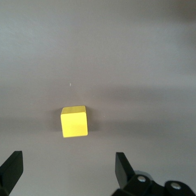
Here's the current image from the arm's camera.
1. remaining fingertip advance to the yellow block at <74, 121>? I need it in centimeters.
14.7
